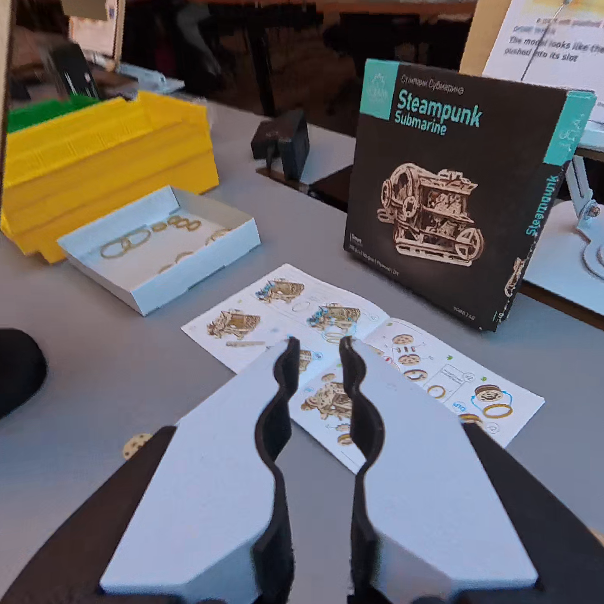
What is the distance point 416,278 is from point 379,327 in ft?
0.199

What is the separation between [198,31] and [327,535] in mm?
4765

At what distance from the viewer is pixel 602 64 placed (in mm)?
308

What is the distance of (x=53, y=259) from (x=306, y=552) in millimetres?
510

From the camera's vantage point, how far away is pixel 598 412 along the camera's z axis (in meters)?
0.286

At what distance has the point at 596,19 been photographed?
1.020ft

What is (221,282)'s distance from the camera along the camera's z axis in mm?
495

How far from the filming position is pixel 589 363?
0.322 meters

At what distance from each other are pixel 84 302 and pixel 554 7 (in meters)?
0.505

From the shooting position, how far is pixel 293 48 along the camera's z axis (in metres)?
5.232

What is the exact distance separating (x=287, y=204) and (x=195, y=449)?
1.812ft

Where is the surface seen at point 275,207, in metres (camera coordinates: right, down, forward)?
(-0.035, -0.123, 0.616)

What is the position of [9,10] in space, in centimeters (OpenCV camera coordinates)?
(-12.9, -12.6, 22.3)

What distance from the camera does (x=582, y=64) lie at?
31.7 cm

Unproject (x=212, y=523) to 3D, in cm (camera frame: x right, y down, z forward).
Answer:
(-1.5, 3.8, 6.8)

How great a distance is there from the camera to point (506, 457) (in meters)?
0.080

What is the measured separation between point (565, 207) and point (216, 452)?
1.752ft

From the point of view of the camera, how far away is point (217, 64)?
461.1 cm
